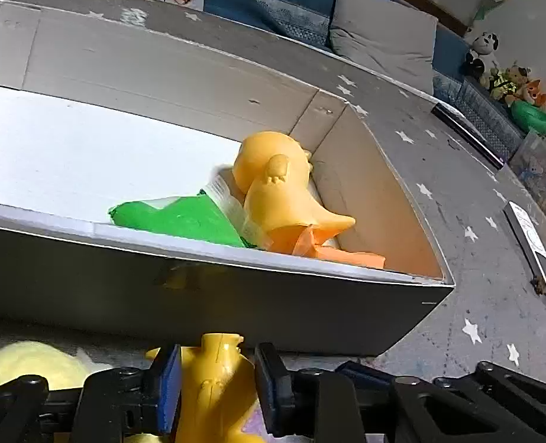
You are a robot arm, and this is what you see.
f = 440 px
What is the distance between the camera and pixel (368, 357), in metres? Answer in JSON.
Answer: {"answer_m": 0.258}
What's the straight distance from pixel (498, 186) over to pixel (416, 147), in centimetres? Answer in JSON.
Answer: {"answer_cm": 20.2}
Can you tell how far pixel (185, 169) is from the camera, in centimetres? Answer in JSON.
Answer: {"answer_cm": 29.4}
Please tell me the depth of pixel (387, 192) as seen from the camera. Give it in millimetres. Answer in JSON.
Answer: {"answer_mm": 290}
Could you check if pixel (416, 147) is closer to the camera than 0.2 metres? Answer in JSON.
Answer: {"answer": false}
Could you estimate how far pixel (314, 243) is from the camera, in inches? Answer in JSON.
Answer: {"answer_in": 9.1}
